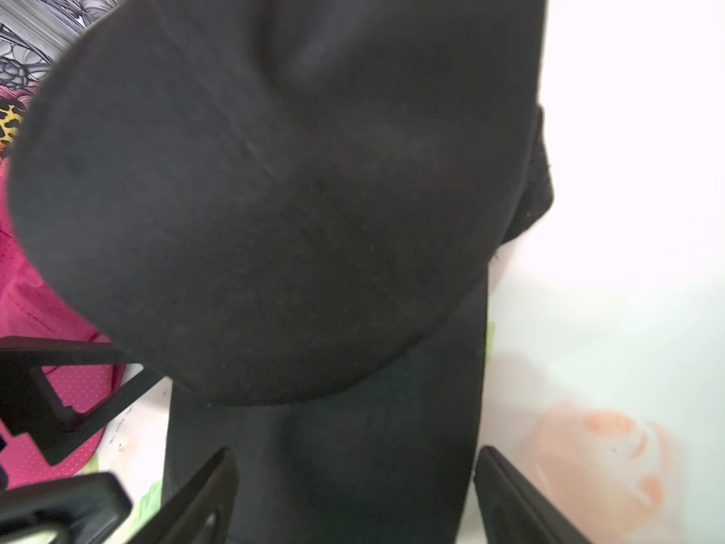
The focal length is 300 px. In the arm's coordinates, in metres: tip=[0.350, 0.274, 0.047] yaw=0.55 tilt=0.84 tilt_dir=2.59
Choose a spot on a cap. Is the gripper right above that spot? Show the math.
Cap: pixel (268, 184)
Spot straight below the gripper: (395, 438)
Error right in the picture ≈ 0.004 m
Error up in the picture ≈ 0.060 m
Picture right, in the arm's axes = (cos(yaw), sin(yaw)) = (cos(0.55), sin(0.55)) = (0.853, 0.523)
Picture up, in the arm's axes = (-sin(yaw), cos(yaw)) = (-0.523, 0.853)
Move = error right × picture right + error up × picture up = 0.004 × (0.853, 0.523) + 0.060 × (-0.523, 0.853) = (-0.028, 0.053) m
Target = tip + move = (0.350, 0.274) + (-0.028, 0.053) = (0.322, 0.327) m
Distance to move = √((-0.028)² + 0.053²) = 0.060 m
Lined up (within 0.02 m)? 0.060 ≥ 0.02, so no
